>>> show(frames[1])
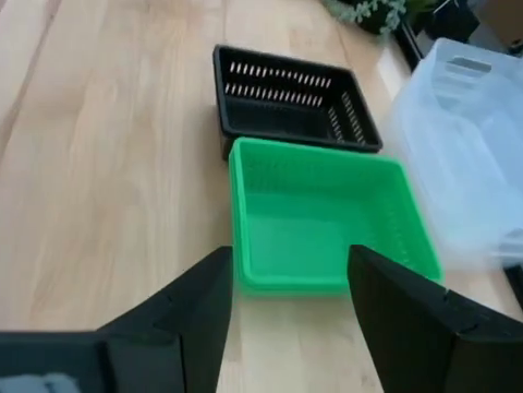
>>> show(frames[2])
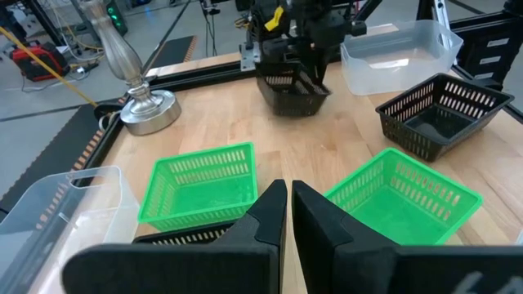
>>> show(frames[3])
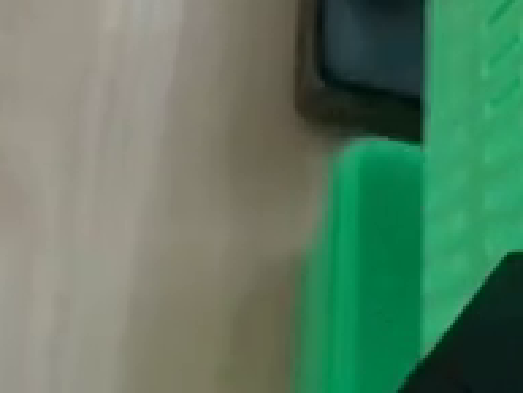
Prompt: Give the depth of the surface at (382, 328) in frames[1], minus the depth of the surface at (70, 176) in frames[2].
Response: -11.5 inches

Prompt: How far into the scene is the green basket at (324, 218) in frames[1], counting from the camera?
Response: 13.1 inches

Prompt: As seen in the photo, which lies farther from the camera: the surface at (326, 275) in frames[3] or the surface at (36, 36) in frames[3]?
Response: the surface at (36, 36) in frames[3]

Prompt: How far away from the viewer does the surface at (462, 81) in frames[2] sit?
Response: 16.4 inches

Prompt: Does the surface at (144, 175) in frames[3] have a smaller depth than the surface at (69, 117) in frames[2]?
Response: yes

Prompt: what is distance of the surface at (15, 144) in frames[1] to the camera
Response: 11.0 inches

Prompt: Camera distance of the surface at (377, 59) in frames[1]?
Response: 20.9 inches

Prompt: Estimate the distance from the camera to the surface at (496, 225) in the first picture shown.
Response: 10.6 inches

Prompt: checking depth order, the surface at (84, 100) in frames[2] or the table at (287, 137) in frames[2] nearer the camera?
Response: the table at (287, 137) in frames[2]

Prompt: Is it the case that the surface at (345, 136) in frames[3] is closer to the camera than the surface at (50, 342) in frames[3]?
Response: no

